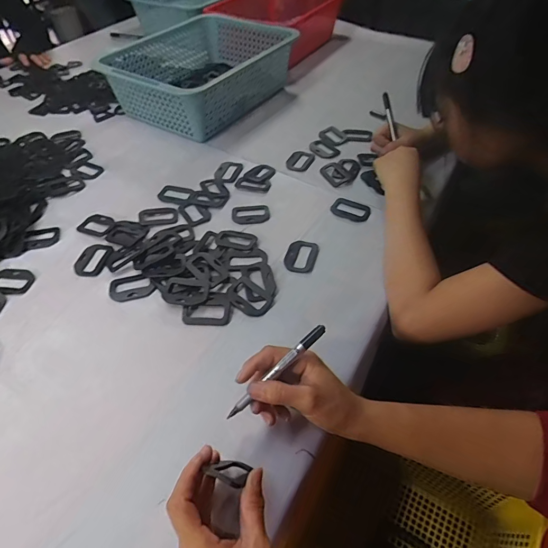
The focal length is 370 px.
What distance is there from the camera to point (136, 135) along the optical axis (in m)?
0.788

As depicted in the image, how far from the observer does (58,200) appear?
64.7 centimetres

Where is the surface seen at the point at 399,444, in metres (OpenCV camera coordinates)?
(0.121, 0.165, 0.362)

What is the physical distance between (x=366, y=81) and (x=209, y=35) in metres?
0.414

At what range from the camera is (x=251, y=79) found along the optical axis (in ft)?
2.615

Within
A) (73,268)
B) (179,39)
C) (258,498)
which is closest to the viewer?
(258,498)

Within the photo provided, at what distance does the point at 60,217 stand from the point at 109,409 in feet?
1.188

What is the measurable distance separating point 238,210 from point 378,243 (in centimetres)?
23.1

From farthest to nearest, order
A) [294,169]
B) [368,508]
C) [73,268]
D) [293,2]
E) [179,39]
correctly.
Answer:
1. [293,2]
2. [179,39]
3. [294,169]
4. [73,268]
5. [368,508]

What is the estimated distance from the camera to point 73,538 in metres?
0.336

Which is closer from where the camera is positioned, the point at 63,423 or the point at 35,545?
the point at 35,545

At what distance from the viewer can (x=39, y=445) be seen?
0.390m

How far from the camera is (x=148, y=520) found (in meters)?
0.342

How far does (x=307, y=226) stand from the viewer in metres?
0.585

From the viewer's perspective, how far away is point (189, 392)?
0.418 metres

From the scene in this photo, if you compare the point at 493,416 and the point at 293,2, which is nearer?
the point at 493,416

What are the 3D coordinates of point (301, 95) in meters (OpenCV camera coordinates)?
(0.067, -0.433, 0.907)

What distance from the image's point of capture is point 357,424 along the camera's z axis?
0.350 meters

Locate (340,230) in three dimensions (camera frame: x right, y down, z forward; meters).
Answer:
(0.103, -0.068, 0.582)

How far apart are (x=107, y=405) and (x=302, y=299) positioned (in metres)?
0.263

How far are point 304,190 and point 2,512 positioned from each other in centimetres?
57.3

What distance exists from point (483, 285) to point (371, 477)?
0.288m

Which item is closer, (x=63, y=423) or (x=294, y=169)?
(x=63, y=423)
